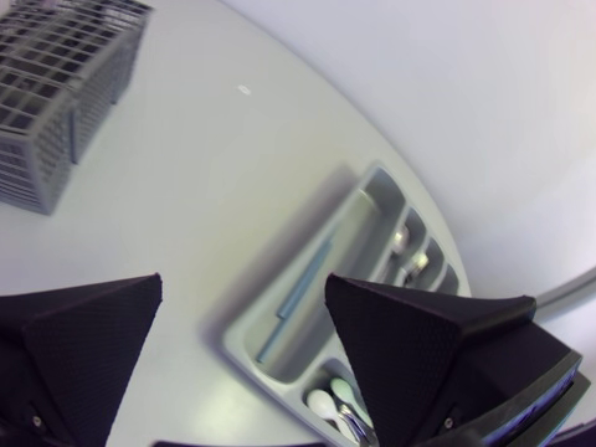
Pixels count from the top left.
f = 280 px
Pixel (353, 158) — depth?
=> 50.3 cm
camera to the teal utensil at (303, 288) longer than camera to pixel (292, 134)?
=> No
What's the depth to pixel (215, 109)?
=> 35.4 cm
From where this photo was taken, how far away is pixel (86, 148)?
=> 22.1 cm
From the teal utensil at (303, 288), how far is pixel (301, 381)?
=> 10.9 cm
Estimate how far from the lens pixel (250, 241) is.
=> 30.2 cm
